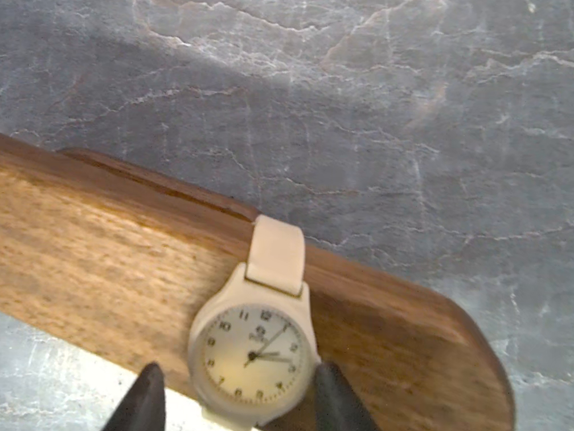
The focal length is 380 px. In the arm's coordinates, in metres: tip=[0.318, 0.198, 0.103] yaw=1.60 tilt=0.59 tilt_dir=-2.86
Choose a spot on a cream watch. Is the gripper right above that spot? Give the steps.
Cream watch: at (251, 352)
Spot straight below the gripper: (237, 389)
Offset right in the image ~ 0.004 m
Offset up in the image ~ 0.011 m
Image right, in the arm's axes = (cos(yaw), sin(yaw)) = (cos(1.60), sin(1.60)) = (-0.029, 1.000)
Image up, in the arm's axes = (-sin(yaw), cos(yaw)) = (-1.000, -0.029)
Move = offset right * image right + offset up * image up = 0.004 * (-0.029, 1.000) + 0.011 * (-1.000, -0.029) = (-0.011, 0.004) m
Target = tip + move = (0.318, 0.198) + (-0.011, 0.004) = (0.307, 0.202) m
Distance to move = sqrt((-0.011)**2 + 0.004**2) = 0.012 m
Lined up (within 0.02 m)? 0.012 < 0.02, so yes
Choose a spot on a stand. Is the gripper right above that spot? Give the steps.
Stand: at (66, 247)
Spot straight below the gripper: (237, 389)
Offset right in the image ~ -0.048 m
Offset up in the image ~ 0.031 m
Image right, in the arm's axes = (cos(yaw), sin(yaw)) = (cos(1.60), sin(1.60)) = (-0.029, 1.000)
Image up, in the arm's axes = (-sin(yaw), cos(yaw)) = (-1.000, -0.029)
Move = offset right * image right + offset up * image up = -0.048 * (-0.029, 1.000) + 0.031 * (-1.000, -0.029) = (-0.030, -0.049) m
Target = tip + move = (0.318, 0.198) + (-0.030, -0.049) = (0.288, 0.149) m
Distance to move = sqrt((-0.030)**2 + (-0.049)**2) = 0.057 m
Lined up (within 0.02 m)? 0.057 >= 0.02, so no
